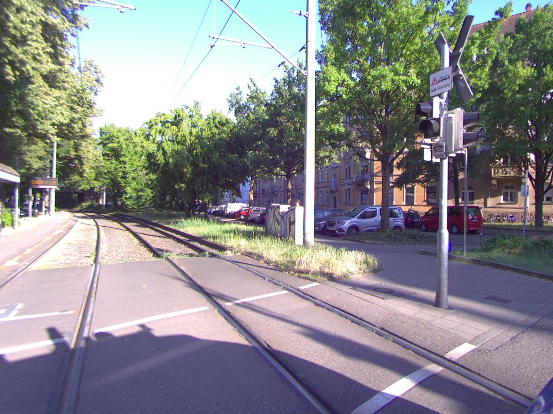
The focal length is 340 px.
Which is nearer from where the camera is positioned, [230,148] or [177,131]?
[177,131]

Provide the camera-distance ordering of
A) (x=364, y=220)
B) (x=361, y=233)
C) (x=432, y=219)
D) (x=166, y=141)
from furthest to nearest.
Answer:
1. (x=166, y=141)
2. (x=432, y=219)
3. (x=364, y=220)
4. (x=361, y=233)

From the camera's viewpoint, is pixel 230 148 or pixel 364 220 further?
pixel 230 148

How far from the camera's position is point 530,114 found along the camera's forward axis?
22.0 metres

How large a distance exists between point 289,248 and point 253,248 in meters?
1.26

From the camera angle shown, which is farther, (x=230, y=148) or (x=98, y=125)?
(x=98, y=125)

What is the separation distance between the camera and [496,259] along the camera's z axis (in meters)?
9.21

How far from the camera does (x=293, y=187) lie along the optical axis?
6906cm

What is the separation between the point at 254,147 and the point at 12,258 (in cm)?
1969

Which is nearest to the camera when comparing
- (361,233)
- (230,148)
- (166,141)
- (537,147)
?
(361,233)

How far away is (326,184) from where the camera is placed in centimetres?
5472

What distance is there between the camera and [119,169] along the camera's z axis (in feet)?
165

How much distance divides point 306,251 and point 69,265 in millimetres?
5721

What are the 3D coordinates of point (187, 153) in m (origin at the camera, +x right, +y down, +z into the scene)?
(-6.84, -4.02, 26.66)

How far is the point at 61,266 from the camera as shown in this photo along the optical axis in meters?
8.37

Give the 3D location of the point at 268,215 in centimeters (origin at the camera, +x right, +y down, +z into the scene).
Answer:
(-32, 34, 1390)

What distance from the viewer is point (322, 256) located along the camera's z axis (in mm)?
7751

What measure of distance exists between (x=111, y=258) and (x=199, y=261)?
332 centimetres

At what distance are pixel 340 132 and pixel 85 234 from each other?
1496cm

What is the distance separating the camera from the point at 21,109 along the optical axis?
14164 millimetres

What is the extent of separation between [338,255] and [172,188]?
2718 cm

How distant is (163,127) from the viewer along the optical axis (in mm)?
27334

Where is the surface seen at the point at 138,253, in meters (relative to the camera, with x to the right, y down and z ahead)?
(-4.49, 1.45, 11.38)
